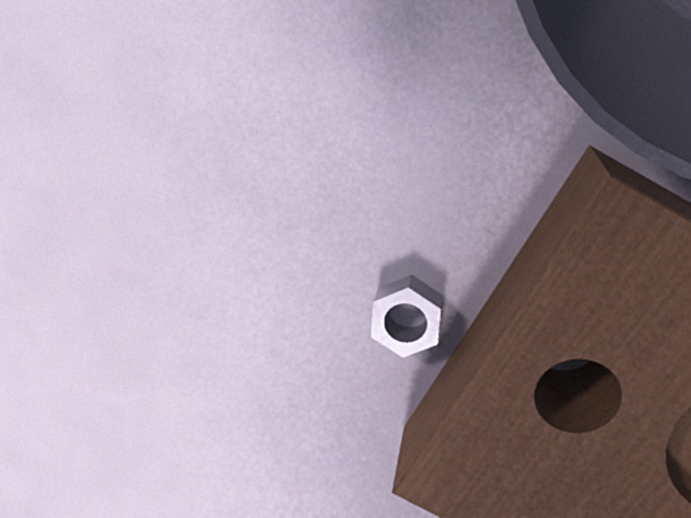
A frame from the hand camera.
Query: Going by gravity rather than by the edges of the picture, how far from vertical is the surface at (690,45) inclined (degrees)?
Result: 54
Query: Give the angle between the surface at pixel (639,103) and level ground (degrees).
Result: 63
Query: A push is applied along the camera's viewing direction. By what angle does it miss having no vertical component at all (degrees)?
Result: 66
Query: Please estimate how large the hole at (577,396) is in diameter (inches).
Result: 0.9
